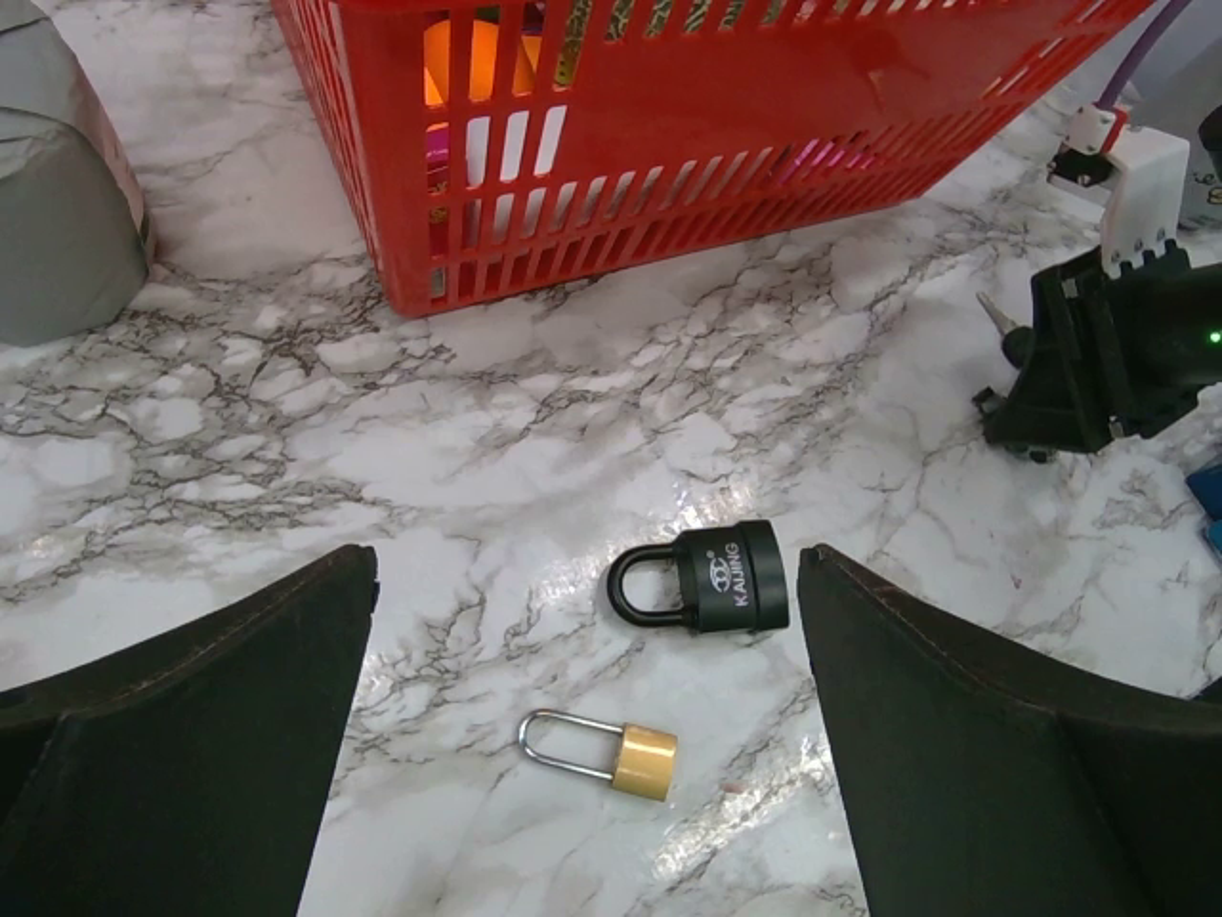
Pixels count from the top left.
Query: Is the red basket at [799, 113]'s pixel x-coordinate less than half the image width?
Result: No
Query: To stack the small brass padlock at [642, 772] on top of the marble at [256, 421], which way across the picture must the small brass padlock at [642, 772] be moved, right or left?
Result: Left
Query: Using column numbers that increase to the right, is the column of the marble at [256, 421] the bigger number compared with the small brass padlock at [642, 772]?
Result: No
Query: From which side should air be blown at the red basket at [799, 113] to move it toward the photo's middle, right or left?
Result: Right
